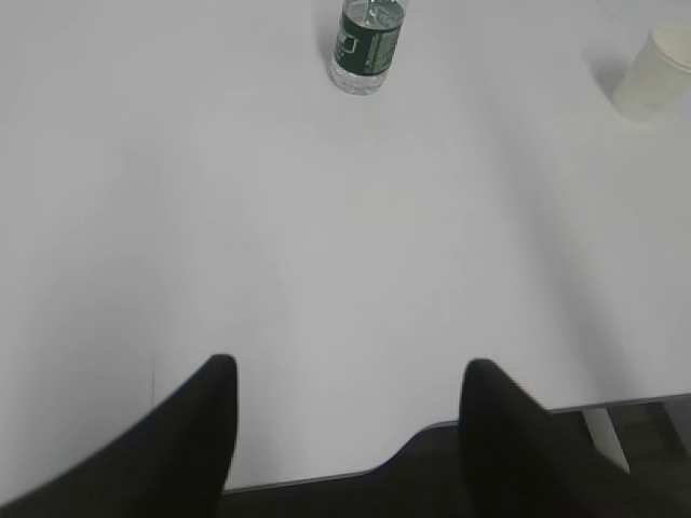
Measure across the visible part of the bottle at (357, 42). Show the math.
Real size ~ 5.5 cm
Edges: (337, 38), (394, 50)
Size in pixels = sqrt((394 - 337)**2 + (50 - 38)**2) = 58 px
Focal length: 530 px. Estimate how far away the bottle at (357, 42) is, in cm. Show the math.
Depth = focal length * real size / size in pixels = 530 * 5.5 / 58 = 50.3 cm
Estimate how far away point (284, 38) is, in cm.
57.2
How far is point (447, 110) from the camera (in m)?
0.552
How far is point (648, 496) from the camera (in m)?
0.071
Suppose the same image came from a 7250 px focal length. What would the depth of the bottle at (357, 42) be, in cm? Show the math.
Depth = focal length * real size / size in pixels = 7250 * 5.5 / 58 = 687.5 cm
